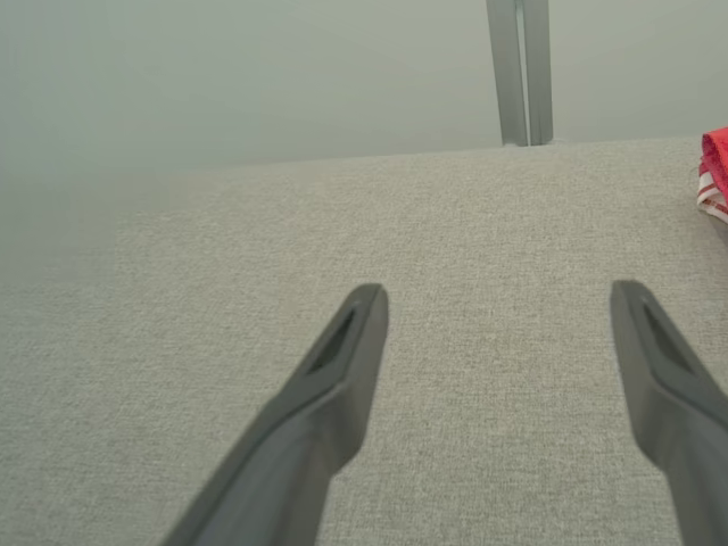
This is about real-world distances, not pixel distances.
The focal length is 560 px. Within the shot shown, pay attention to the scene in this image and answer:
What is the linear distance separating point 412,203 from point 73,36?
702mm

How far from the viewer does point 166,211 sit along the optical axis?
19.84 inches

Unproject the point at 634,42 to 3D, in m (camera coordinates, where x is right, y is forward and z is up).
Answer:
(0.336, 0.648, 0.291)

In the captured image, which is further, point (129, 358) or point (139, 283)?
point (139, 283)

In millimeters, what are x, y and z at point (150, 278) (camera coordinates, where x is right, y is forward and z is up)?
(-140, 414, -3)

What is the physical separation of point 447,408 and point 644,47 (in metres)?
0.607

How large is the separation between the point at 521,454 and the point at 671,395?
0.170m

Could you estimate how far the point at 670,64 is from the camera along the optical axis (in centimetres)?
64.8

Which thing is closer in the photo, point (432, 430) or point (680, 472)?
point (680, 472)

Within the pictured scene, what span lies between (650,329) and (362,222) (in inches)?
12.95

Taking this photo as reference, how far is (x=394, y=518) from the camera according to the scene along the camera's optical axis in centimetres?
23.0

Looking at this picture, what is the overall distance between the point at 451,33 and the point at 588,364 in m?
0.579

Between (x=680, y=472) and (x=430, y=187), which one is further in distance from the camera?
(x=430, y=187)

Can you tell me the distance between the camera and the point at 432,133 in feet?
2.637

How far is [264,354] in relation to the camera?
321 mm

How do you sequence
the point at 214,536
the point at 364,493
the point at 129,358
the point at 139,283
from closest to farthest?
the point at 214,536, the point at 364,493, the point at 129,358, the point at 139,283

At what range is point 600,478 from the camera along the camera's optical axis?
0.706 ft

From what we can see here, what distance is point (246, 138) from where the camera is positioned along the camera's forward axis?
898 mm

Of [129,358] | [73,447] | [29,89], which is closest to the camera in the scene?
[73,447]

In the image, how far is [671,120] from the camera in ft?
2.255

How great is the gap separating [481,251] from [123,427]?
21.2cm

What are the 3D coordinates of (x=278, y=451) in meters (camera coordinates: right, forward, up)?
(-0.011, 0.079, -0.024)

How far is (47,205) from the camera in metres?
0.583
